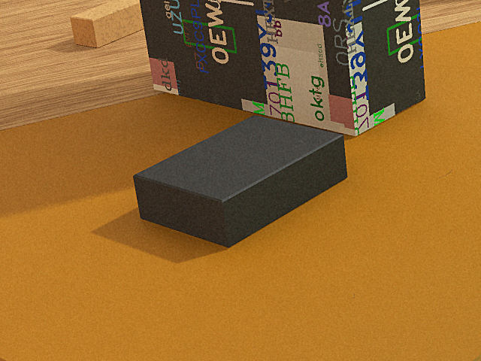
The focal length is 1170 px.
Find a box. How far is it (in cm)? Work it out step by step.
Location: (240, 179)
Endpoints: (156, 223), (337, 133)
Size in pixels = √((337 - 156)² + (223 - 133)²) = 202 px
True size ≈ 9.8 cm
Distance = focal length × true size / size in pixels = 1170 × 9.8 / 202 = 56.8 cm
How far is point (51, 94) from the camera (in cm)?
75.0
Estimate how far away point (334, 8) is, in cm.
59.6
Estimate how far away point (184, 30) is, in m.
0.69
